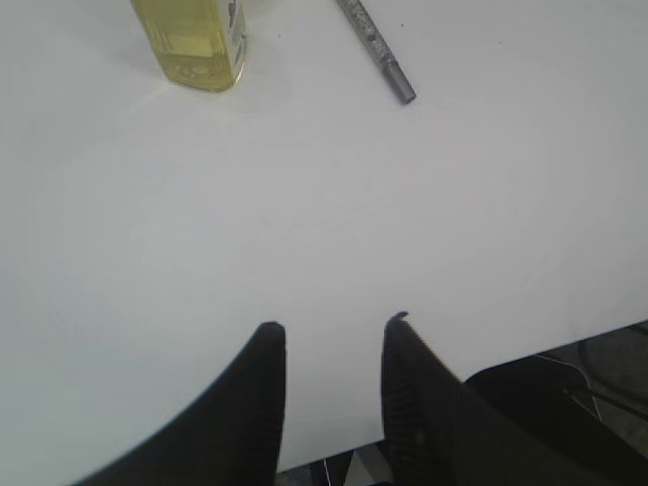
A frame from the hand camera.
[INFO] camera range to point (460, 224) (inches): 15
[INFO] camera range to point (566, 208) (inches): 15
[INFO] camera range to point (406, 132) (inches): 15
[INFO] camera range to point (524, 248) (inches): 15
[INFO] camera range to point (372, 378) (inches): 14
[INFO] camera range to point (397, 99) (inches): 16
